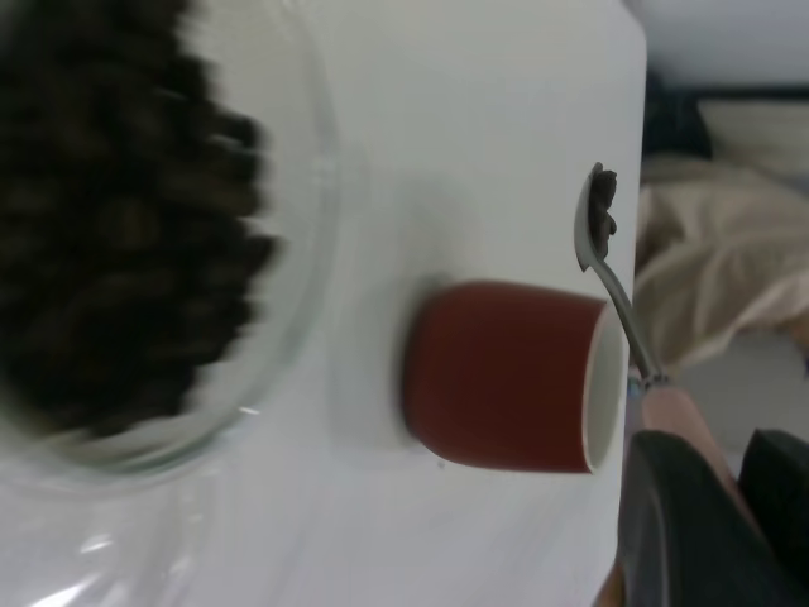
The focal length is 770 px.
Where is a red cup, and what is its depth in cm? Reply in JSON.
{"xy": [512, 382], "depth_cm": 33.0}
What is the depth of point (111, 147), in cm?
12.4
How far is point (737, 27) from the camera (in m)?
0.87
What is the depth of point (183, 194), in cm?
13.8
